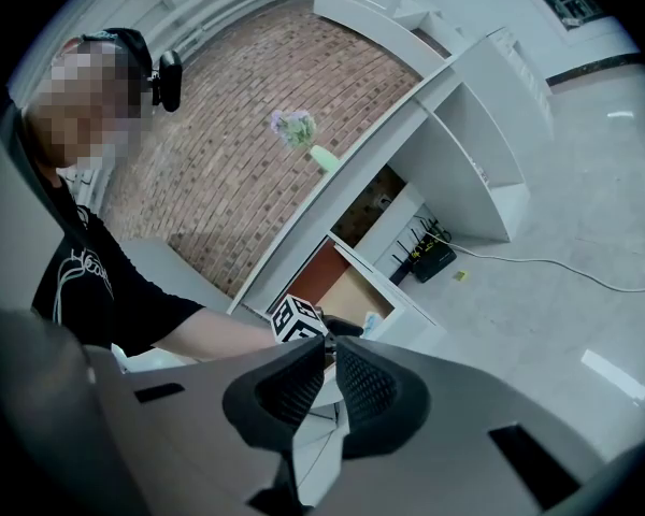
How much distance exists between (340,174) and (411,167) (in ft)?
1.894

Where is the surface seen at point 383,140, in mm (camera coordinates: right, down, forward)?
(165, -322, 365)

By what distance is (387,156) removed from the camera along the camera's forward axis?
394 mm

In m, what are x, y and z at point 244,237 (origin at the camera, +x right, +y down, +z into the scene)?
(-0.508, -0.134, 0.995)

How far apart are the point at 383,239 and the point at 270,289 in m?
0.700

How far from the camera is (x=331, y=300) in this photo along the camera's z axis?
530mm

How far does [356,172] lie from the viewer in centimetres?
38.2

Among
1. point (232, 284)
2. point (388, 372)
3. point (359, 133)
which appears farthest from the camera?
point (232, 284)

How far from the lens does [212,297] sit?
0.890m

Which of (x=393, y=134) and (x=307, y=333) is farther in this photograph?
(x=393, y=134)

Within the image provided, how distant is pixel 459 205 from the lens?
63.3cm

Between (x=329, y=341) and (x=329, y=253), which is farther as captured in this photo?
(x=329, y=253)

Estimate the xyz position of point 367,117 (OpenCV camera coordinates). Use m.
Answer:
(0.296, -0.949, 0.859)

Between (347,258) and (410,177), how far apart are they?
28.32 inches

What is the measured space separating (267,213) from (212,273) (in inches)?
23.27

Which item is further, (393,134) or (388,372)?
(393,134)

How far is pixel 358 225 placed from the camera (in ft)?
3.329

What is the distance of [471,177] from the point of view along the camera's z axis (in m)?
0.447

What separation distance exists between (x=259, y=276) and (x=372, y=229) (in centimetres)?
67.4

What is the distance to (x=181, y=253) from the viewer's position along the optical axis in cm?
98.2

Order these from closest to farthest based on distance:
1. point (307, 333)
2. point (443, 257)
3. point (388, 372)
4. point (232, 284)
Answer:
point (388, 372) < point (307, 333) < point (443, 257) < point (232, 284)

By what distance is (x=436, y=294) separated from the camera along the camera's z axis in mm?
710
